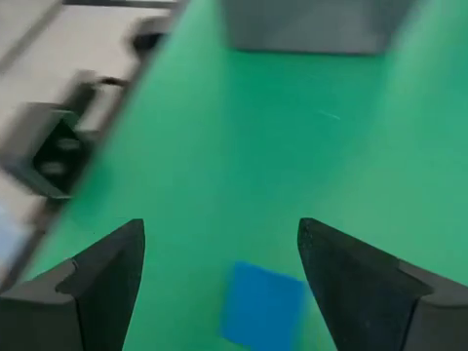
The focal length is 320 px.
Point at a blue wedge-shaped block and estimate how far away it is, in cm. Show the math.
Location: (262, 306)
Edges: (225, 299), (299, 321)
Apparent size = sqrt((299 - 225)^2 + (321 - 299)^2) = 77 px
Real size ≈ 3.6 cm
Depth = focal length * real size / apparent size = 320 * 3.6 / 77 = 15.0 cm
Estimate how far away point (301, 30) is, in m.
0.212
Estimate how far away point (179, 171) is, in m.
0.212
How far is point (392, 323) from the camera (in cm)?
6.3
